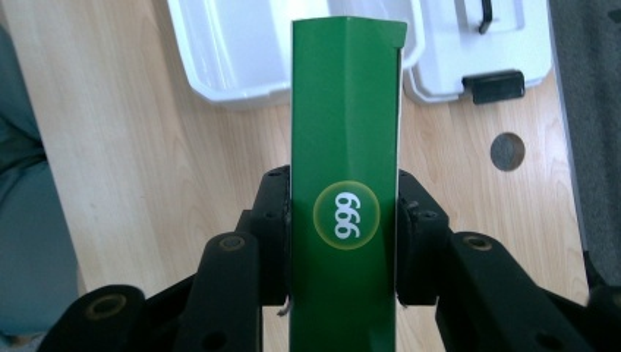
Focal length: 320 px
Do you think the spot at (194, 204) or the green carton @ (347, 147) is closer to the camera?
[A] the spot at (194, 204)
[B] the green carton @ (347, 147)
B
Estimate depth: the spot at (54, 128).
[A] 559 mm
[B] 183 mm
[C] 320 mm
C
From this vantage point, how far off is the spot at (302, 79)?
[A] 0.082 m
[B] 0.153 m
A
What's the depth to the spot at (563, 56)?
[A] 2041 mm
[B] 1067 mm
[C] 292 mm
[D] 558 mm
B
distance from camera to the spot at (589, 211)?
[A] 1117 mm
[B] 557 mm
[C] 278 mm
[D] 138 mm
A
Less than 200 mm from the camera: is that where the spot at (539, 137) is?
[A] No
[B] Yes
A
